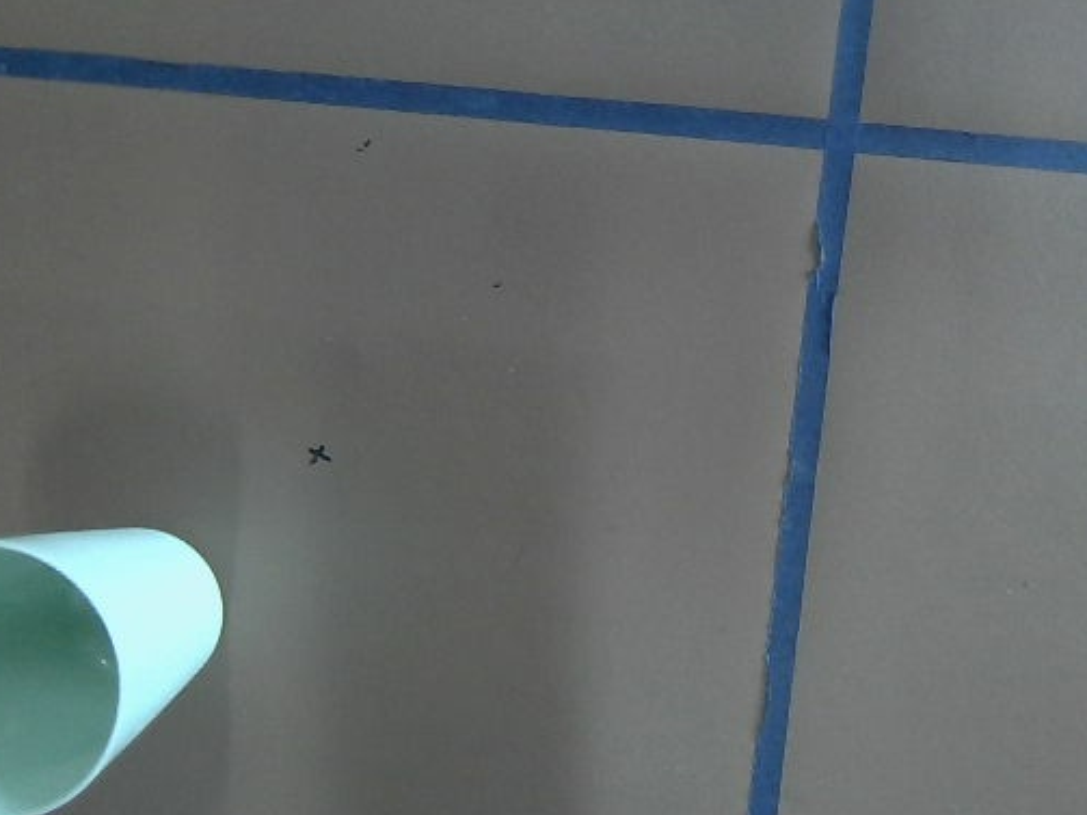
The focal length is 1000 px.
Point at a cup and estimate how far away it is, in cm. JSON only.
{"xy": [72, 634], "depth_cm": 34.3}
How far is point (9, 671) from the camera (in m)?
0.32
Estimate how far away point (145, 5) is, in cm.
33.8
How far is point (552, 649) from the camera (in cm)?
34.6
